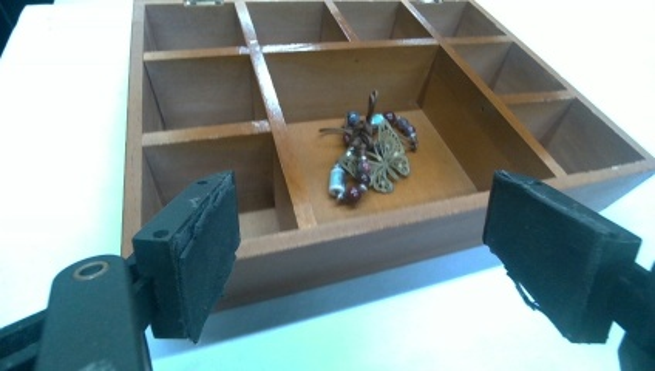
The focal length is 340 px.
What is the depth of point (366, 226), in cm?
13.0
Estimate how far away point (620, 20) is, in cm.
42.7
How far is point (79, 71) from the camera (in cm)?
24.4
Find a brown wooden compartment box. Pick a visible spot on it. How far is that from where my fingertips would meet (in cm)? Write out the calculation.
Where the fingertips would meet: at (357, 191), depth: about 11.2 cm
Brown wooden compartment box: at (254, 71), depth: about 18.3 cm
Forward = object depth - fingertip depth = 18.3 - 11.2 = 7.1 cm
Right of the fingertips: about -5.0 cm
Down from the fingertips: about -6.4 cm
Total distance = sqrt(forward^2 + right^2 + down^2) = sqrt(7.1^2 + (-5.0)^2 + (-6.4)^2) = 10.8 cm
